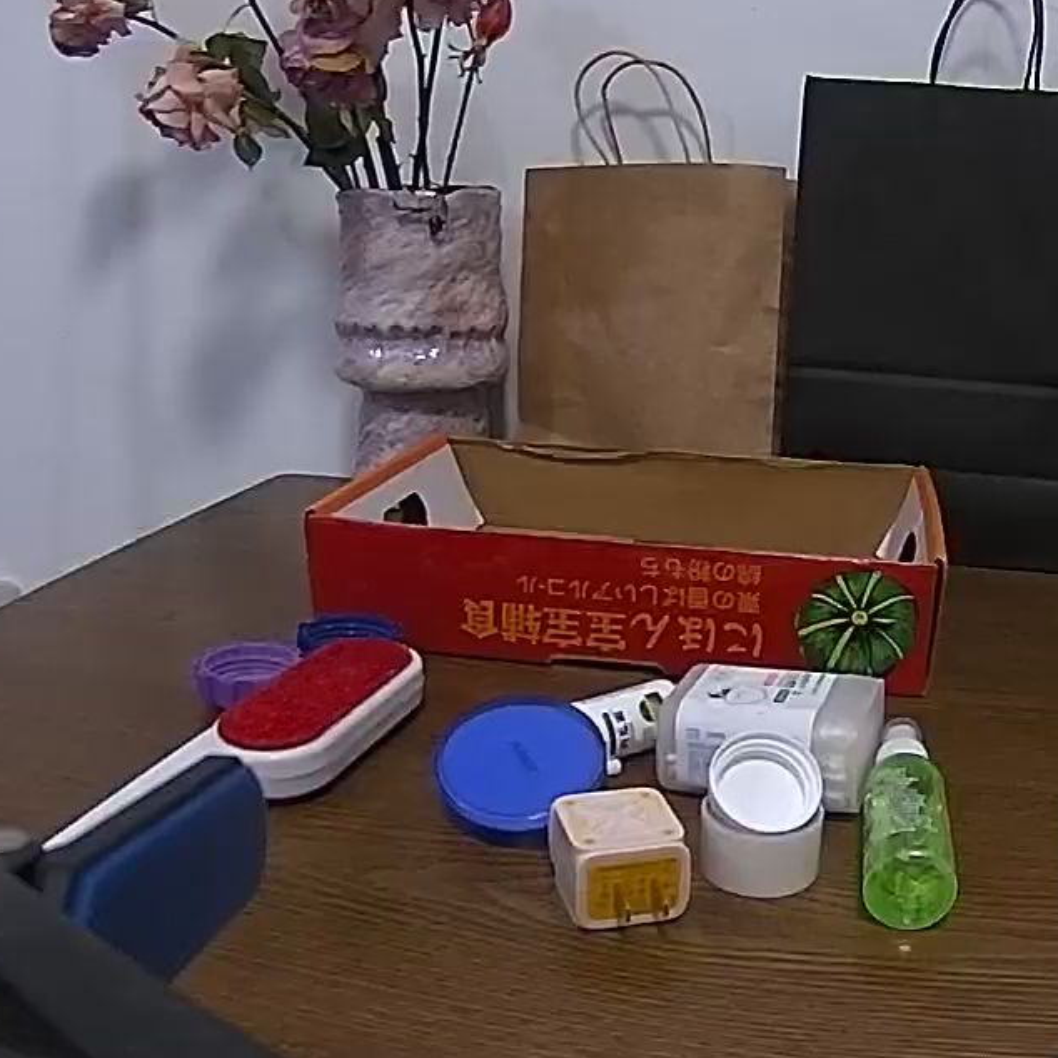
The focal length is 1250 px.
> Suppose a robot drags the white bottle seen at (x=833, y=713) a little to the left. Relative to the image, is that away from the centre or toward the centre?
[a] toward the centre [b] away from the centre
a
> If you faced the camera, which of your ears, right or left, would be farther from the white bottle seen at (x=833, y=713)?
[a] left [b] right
b
